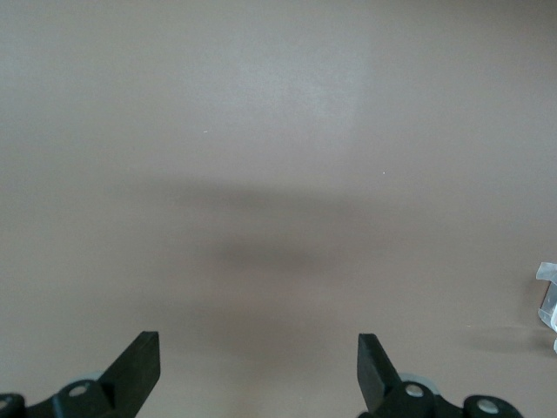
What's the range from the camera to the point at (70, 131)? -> Close to 19.6 in.
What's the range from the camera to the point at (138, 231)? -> Close to 21.0 in.
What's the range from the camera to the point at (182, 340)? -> Close to 22.7 in.
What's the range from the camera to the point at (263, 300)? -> Close to 22.1 in.
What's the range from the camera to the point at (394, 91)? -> Close to 19.3 in.
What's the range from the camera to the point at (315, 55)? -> Close to 18.8 in.
